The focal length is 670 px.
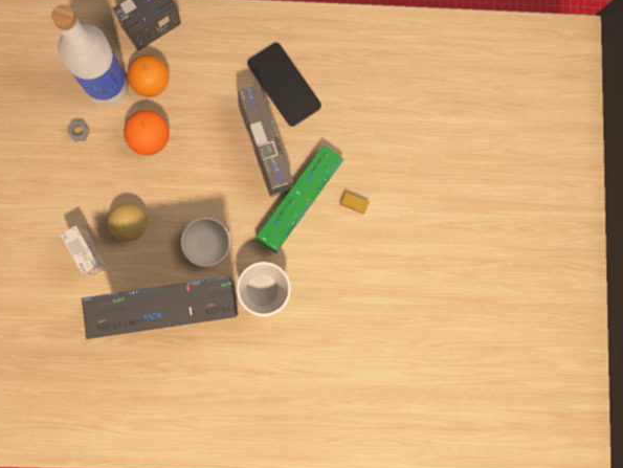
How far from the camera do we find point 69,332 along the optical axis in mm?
1145

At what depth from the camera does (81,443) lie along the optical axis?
112.8cm

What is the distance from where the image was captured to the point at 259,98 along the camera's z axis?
112.5 cm

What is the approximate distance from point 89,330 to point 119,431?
33.8 centimetres

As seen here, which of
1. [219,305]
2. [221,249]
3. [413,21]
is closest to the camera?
[219,305]

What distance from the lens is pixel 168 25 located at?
46.95 inches

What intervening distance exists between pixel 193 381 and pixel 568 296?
68.3cm

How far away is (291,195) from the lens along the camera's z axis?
1168 millimetres

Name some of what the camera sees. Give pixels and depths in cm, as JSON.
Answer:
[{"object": "bowl", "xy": [205, 242], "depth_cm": 118.0}, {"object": "box", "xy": [299, 199], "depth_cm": 116.9}]

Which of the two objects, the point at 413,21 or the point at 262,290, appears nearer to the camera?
the point at 262,290

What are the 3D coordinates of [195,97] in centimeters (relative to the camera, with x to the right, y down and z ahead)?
(-21.0, -24.7, 121.0)

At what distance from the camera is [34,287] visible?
114.7 centimetres

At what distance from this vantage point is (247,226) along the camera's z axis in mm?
1194

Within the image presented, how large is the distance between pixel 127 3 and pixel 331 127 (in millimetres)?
415

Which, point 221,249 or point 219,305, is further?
point 221,249

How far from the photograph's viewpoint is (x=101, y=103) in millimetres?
1172

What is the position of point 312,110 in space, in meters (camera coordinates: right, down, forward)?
(0.002, -0.223, 1.220)

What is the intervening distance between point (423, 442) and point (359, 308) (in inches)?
10.06
